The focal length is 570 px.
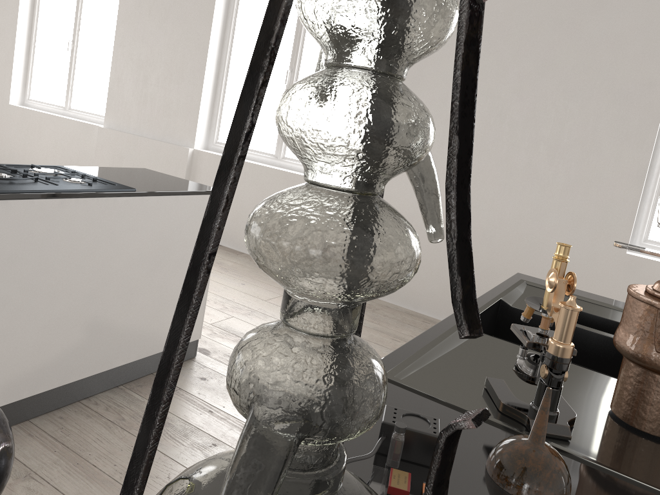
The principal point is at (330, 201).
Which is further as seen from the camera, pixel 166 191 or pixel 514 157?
pixel 514 157

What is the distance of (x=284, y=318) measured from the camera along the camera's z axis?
338 millimetres

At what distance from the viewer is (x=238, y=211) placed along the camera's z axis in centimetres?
529

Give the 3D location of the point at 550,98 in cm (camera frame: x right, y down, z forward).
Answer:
(151, -70, 390)

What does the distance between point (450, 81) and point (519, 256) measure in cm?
137

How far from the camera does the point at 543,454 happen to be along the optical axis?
744 mm

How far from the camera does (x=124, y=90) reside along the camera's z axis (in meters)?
6.01

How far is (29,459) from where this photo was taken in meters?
1.96

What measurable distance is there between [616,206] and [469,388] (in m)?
3.15

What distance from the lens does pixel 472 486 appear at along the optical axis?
2.41 ft

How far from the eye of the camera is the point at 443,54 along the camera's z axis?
427cm

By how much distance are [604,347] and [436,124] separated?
2.92 m

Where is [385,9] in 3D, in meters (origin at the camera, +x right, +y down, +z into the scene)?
(0.03, -0.10, 0.28)

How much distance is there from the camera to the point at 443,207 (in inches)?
169

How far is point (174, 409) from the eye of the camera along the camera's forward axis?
2426mm

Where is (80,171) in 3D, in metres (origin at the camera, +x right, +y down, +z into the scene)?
(-1.15, -0.14, 2.63)

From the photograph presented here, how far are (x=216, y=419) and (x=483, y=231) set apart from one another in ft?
8.11

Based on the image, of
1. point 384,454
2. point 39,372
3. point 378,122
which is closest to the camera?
point 378,122

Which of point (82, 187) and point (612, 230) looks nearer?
point (82, 187)

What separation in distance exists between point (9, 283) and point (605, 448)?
6.19ft

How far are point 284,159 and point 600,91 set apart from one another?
2.67 metres

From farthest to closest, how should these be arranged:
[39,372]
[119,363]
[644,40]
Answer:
1. [644,40]
2. [119,363]
3. [39,372]

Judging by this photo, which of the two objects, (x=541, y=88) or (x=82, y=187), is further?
(x=541, y=88)
